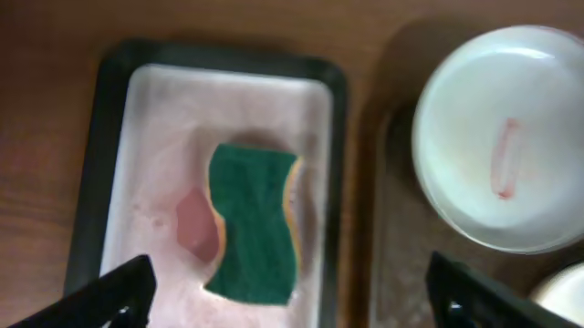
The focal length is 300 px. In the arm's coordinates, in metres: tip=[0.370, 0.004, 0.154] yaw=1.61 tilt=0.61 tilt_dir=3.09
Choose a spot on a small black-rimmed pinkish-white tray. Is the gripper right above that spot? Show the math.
Small black-rimmed pinkish-white tray: pixel (109, 108)
Where the gripper would land: (279, 235)
Gap right in the image ~ -0.143 m
Gap up in the image ~ 0.100 m
Image right, in the arm's axes = (cos(yaw), sin(yaw)) = (cos(1.61), sin(1.61)) = (-0.039, 0.999)
Image up, in the arm's axes = (-sin(yaw), cos(yaw)) = (-0.999, -0.039)
Move = gap right * image right + gap up * image up = -0.143 * (-0.039, 0.999) + 0.100 * (-0.999, -0.039) = (-0.094, -0.147) m
New position = tip + move = (0.370, 0.004) + (-0.094, -0.147) = (0.276, -0.143) m
Distance to move = sqrt((-0.094)**2 + (-0.147)**2) = 0.174 m
Lined up (within 0.02 m)? 0.174 >= 0.02, so no
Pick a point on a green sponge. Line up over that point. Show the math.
Green sponge: pixel (253, 223)
Where the gripper would land: (279, 235)
Gap right in the image ~ -0.020 m
Gap up in the image ~ 0.009 m
Image right, in the arm's axes = (cos(yaw), sin(yaw)) = (cos(1.61), sin(1.61)) = (-0.039, 0.999)
Image up, in the arm's axes = (-sin(yaw), cos(yaw)) = (-0.999, -0.039)
Move = gap right * image right + gap up * image up = -0.020 * (-0.039, 0.999) + 0.009 * (-0.999, -0.039) = (-0.008, -0.020) m
New position = tip + move = (0.370, 0.004) + (-0.008, -0.020) = (0.362, -0.016) m
Distance to move = sqrt((-0.008)**2 + (-0.020)**2) = 0.022 m
Lined up before moving (within 0.02 m)? 0.022 >= 0.02, so no
